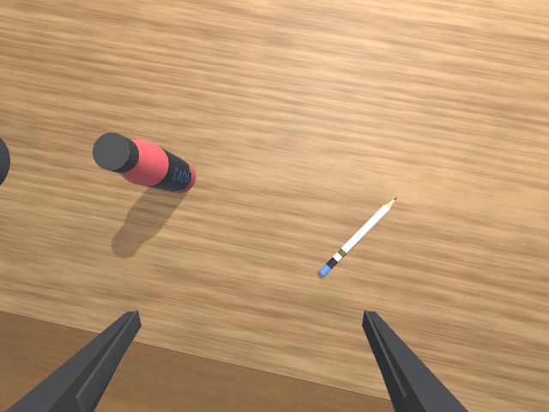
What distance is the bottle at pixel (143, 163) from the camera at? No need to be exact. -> Around 9 inches
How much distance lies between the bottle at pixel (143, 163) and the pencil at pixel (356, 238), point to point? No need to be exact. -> Around 10 inches
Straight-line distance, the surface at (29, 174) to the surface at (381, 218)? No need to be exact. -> Around 18 inches
